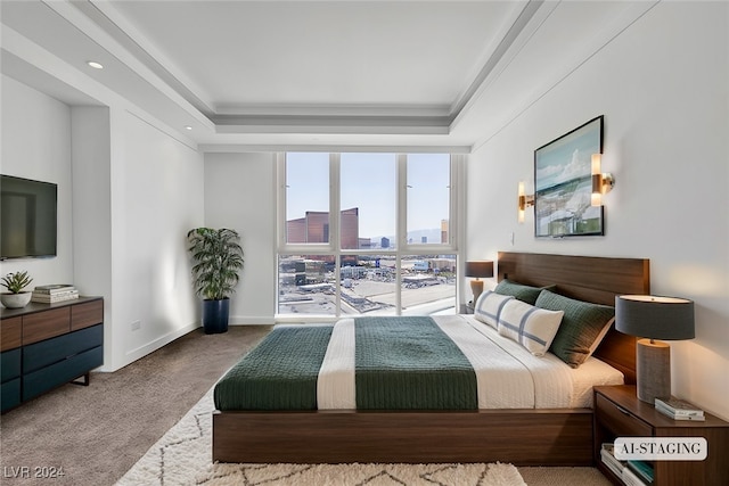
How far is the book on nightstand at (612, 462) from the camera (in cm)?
177.4
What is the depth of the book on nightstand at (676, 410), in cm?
155.6
